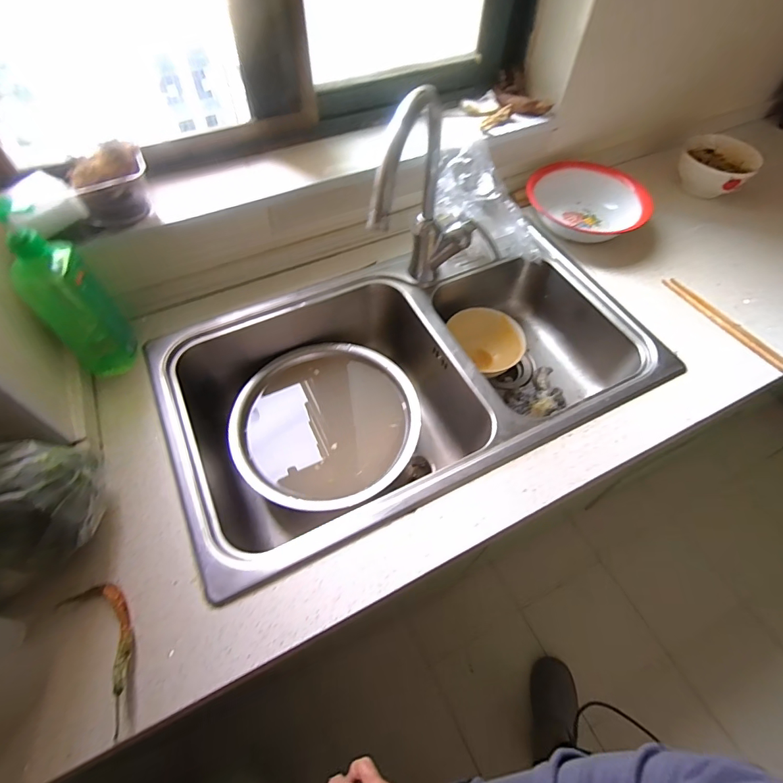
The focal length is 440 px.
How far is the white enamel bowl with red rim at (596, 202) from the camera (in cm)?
90.3
